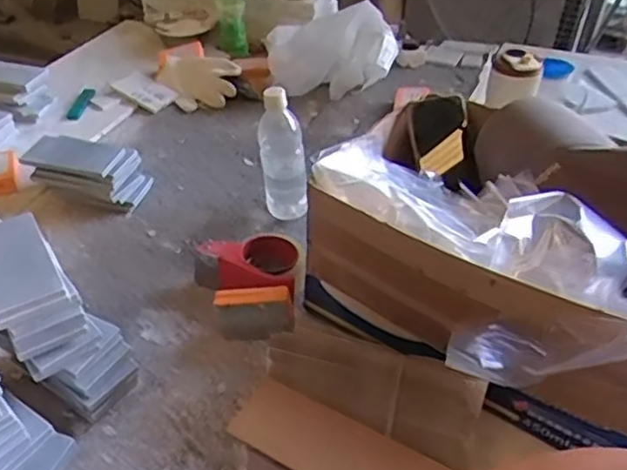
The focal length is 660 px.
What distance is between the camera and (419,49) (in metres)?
1.33

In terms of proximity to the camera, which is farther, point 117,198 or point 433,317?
point 117,198

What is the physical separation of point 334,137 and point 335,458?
0.72 metres

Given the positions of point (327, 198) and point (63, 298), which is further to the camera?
point (327, 198)

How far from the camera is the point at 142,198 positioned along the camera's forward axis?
3.404ft

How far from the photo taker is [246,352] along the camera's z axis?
81.5 cm

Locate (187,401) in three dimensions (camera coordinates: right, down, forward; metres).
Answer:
(-0.146, 0.193, 0.750)

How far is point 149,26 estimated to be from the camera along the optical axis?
1526mm

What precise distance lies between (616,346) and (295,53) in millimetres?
971

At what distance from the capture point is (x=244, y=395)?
758mm

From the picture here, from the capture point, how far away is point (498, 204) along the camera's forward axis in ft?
2.48

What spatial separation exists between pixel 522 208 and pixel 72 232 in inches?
25.45

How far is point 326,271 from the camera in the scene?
2.527 ft

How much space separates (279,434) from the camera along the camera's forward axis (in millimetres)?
614

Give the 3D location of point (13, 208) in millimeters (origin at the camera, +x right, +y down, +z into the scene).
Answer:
(-500, -44, 1049)

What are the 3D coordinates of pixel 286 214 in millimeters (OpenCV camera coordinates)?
(-43, -31, 1006)

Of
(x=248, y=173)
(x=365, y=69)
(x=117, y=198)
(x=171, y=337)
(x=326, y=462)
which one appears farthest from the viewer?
(x=365, y=69)

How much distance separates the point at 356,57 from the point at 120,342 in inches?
30.36

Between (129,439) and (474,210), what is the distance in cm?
46.3

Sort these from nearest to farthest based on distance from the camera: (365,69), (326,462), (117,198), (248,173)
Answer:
(326,462)
(117,198)
(248,173)
(365,69)

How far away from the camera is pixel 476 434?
25.04 inches

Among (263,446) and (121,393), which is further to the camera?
(121,393)

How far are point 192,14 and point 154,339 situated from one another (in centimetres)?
99.2
